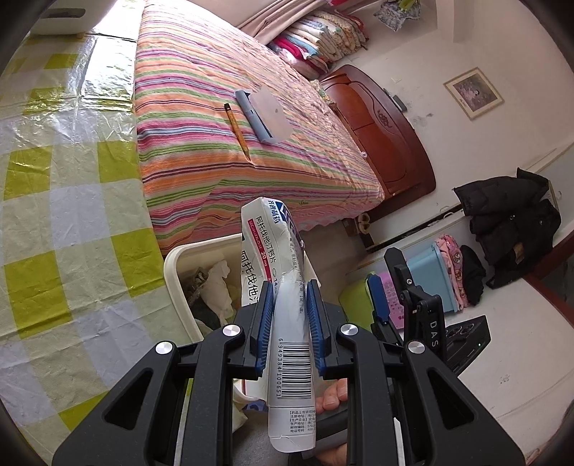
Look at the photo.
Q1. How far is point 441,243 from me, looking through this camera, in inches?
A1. I'd say 41.9 in.

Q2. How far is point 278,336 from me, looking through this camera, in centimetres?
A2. About 10.1 cm.

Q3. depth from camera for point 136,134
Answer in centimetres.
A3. I'd say 20.5 cm.

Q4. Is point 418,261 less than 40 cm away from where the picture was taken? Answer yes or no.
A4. No.

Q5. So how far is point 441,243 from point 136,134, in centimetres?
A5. Roughly 139.0 cm in a straight line.

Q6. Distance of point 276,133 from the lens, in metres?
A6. It's about 0.429 m away.

